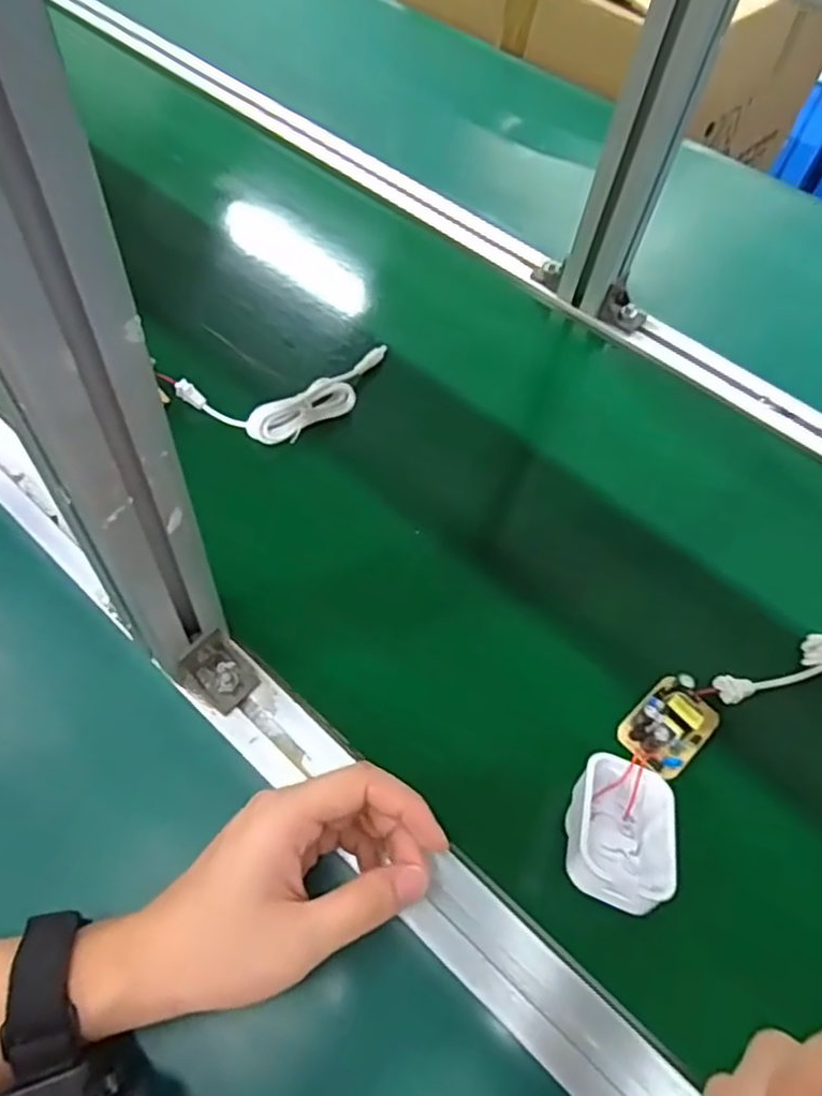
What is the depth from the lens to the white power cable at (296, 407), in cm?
51.4
